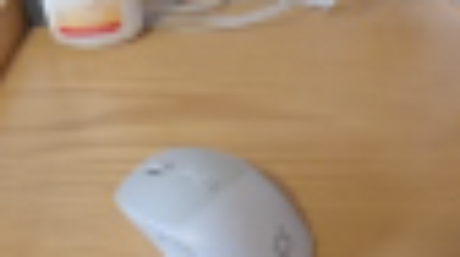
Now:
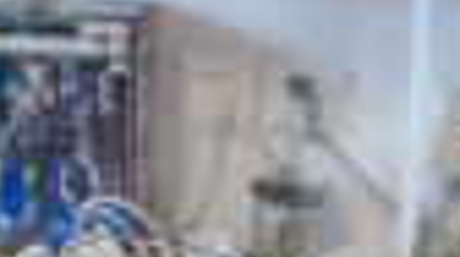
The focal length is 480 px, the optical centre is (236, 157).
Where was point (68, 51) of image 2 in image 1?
out of view
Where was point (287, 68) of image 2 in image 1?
out of view
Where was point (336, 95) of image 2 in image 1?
out of view
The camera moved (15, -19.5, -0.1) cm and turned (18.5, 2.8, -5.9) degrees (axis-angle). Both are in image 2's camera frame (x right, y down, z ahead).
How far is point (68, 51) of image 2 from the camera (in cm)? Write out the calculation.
Same point in image 1: out of view, so can't triangulate
Depth ≈ 42.9 cm
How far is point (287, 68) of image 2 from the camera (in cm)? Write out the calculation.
Same point in image 1: out of view, so can't triangulate
Depth ≈ 50.5 cm
